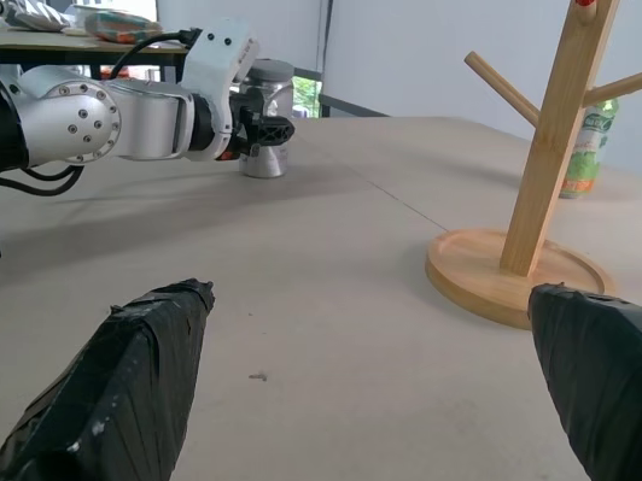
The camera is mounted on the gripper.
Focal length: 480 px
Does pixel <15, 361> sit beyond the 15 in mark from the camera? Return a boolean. false
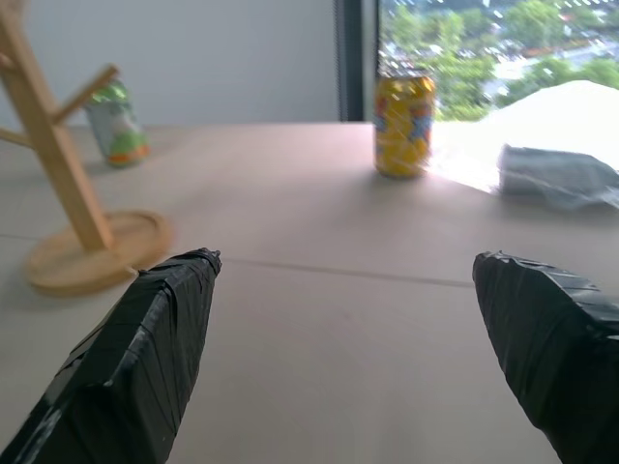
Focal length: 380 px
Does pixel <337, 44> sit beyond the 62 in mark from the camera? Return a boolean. false
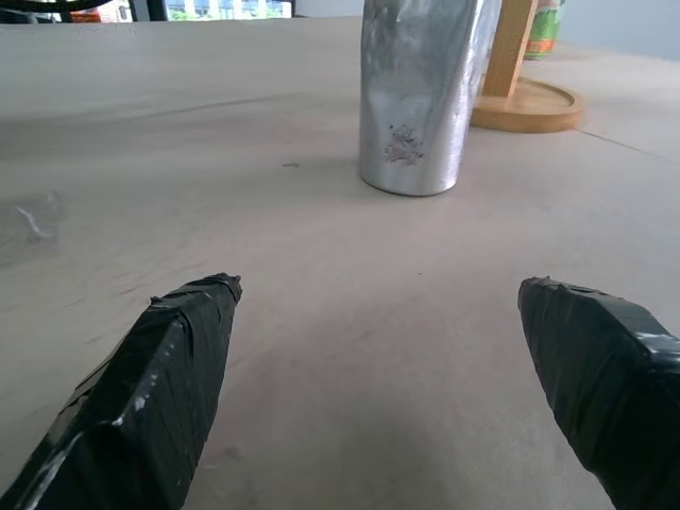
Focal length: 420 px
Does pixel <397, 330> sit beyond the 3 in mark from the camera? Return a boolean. true
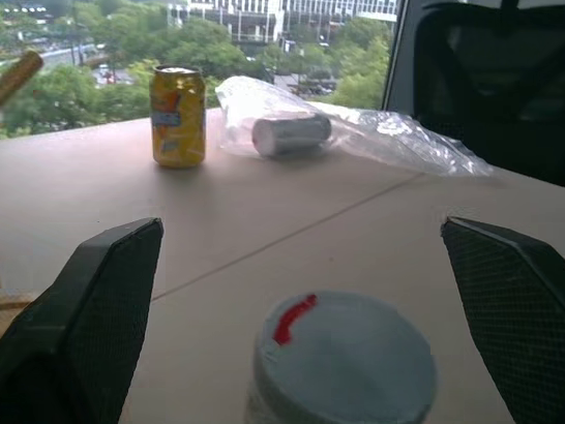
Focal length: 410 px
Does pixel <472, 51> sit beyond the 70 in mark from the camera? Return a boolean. false
